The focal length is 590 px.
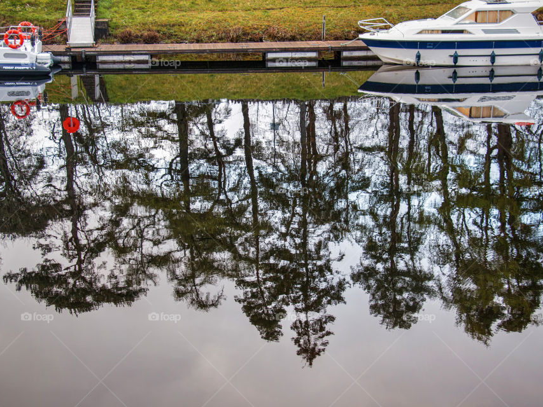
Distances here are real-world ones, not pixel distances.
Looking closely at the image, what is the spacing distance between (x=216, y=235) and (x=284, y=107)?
6064mm

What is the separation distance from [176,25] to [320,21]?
530cm

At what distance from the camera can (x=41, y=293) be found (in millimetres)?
5809

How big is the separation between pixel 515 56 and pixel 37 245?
15.3 m

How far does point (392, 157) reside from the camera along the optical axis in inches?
366

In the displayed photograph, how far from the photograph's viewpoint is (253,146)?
991 centimetres

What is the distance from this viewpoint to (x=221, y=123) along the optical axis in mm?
11147

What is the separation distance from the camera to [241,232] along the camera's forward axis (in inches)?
272

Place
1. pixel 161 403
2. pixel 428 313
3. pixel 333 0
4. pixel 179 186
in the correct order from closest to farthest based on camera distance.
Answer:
pixel 161 403 < pixel 428 313 < pixel 179 186 < pixel 333 0

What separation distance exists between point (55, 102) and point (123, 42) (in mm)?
7930

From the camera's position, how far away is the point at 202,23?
21365mm

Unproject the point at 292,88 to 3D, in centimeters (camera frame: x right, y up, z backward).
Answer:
(53, 291, -1476)

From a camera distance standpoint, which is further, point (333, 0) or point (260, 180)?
point (333, 0)

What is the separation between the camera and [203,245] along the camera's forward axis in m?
6.62

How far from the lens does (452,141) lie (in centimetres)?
1000

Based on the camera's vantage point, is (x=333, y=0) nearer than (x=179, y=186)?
No

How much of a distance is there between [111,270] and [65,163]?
12.2ft

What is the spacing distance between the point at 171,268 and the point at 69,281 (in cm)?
103

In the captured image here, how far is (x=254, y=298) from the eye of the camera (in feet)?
18.5

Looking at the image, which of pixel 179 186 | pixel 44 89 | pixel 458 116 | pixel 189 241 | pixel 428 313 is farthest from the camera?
pixel 44 89

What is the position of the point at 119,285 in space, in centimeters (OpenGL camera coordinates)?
(-153, -83, -591)

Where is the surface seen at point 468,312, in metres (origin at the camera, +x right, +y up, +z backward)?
(1.81, -1.01, -5.37)

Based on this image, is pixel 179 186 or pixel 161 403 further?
pixel 179 186
